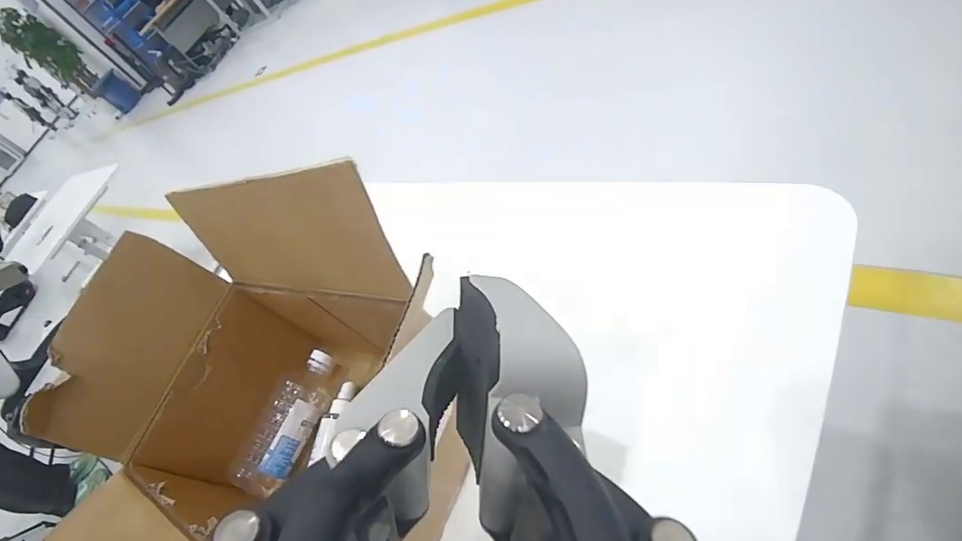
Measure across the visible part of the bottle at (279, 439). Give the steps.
True size: about 18.1 cm
Opposite edges: (250, 491), (328, 355)
Apparent size = sqrt((328 - 250)^2 + (491 - 355)^2) = 157 px
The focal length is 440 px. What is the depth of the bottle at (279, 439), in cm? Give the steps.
Depth = focal length * true size / apparent size = 440 * 18.1 / 157 = 50.7 cm
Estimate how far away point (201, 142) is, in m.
3.502
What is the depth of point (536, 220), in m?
0.550
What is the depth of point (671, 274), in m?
0.428
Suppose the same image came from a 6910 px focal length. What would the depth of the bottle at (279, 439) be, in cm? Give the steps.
Depth = focal length * true size / apparent size = 6910 * 18.1 / 157 = 796.6 cm
